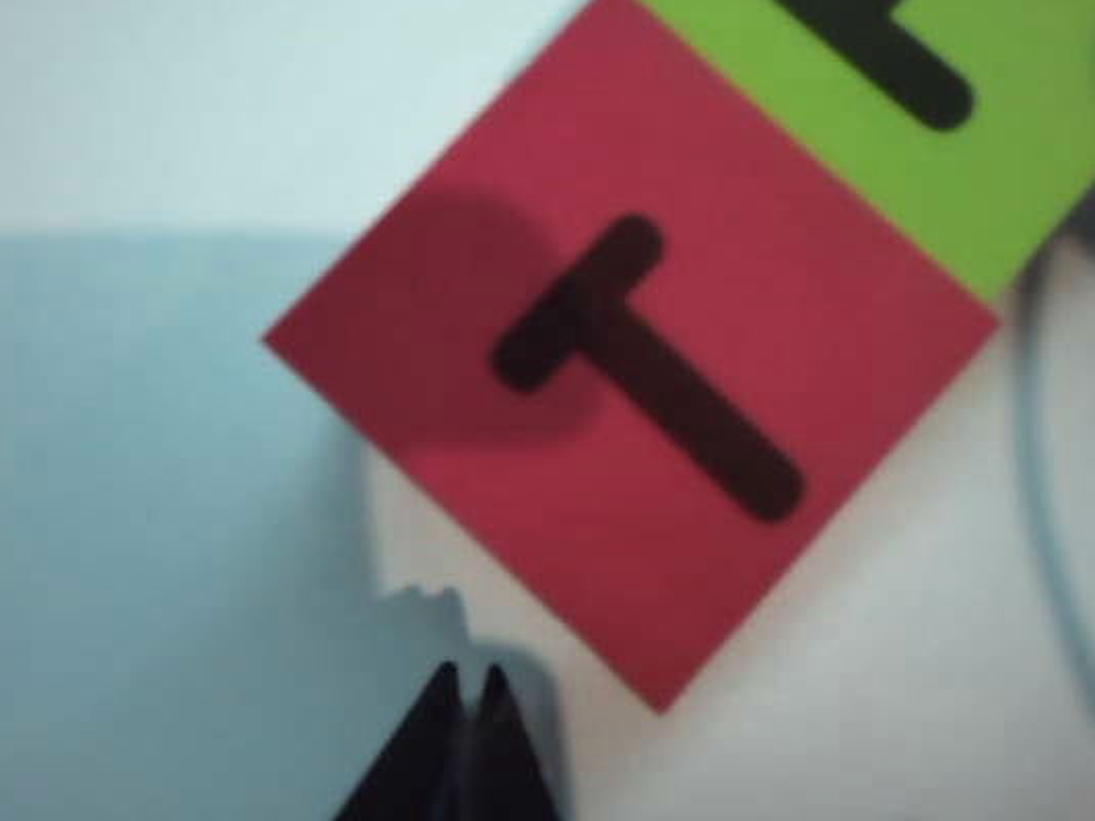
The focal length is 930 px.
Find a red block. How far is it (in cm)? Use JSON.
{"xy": [792, 300], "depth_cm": 8.7}
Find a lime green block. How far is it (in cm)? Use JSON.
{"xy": [1067, 67], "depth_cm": 9.1}
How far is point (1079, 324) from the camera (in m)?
0.139
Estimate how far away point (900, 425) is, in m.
0.086
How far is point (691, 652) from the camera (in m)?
0.082
